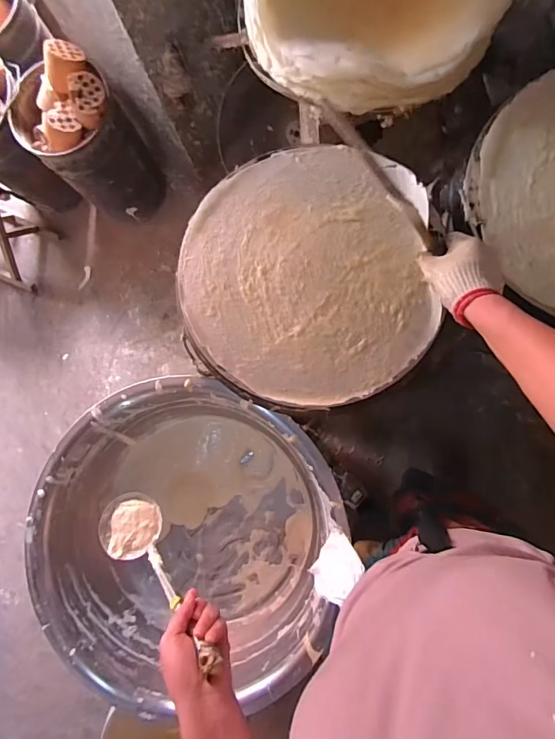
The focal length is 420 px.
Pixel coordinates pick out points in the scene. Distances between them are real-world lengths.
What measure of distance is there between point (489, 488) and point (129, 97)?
5.615 feet

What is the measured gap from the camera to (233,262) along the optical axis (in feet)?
2.08

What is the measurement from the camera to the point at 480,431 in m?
1.36

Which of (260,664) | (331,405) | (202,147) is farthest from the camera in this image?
(202,147)

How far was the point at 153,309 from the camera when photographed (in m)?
1.60

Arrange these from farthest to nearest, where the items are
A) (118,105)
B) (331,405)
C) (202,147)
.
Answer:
(202,147) → (118,105) → (331,405)

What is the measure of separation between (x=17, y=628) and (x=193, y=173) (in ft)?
5.88

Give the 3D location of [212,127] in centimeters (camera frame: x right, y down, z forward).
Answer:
(-22.0, -81.6, 142.7)

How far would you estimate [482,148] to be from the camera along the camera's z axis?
0.60 m

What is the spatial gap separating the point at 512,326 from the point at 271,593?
2.294 feet

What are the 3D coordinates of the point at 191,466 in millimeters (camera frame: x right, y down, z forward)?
(-184, 208, 904)

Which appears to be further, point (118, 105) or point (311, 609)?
point (118, 105)

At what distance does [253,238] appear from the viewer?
632mm

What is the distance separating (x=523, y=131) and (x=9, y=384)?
5.629ft

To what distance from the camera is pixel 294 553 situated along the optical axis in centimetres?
86.3

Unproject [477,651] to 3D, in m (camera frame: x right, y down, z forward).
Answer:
(0.123, 0.174, 0.261)

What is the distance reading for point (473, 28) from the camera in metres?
0.60

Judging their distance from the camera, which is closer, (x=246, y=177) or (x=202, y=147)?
(x=246, y=177)

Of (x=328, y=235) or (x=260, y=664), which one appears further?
(x=260, y=664)

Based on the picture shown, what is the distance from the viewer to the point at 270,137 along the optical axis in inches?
57.24

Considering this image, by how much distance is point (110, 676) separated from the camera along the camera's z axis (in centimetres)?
73.3

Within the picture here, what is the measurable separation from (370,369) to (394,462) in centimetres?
92.8

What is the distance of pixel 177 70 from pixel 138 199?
0.44 metres
